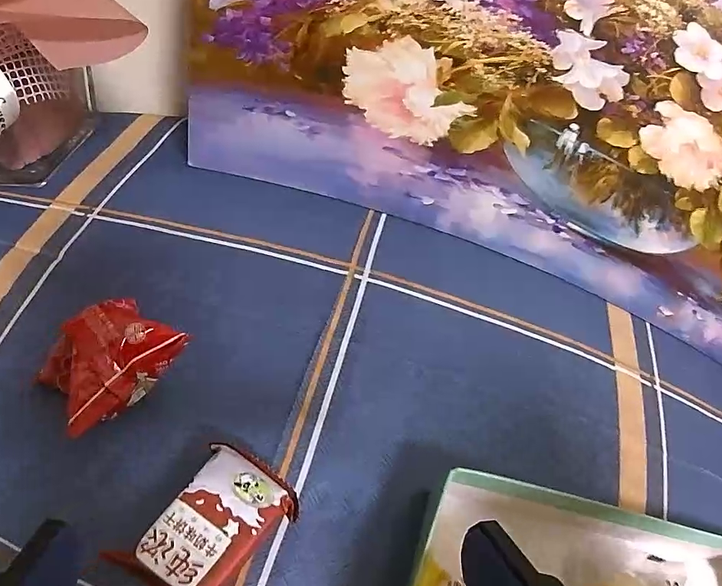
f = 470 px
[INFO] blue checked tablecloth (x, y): (462, 387)
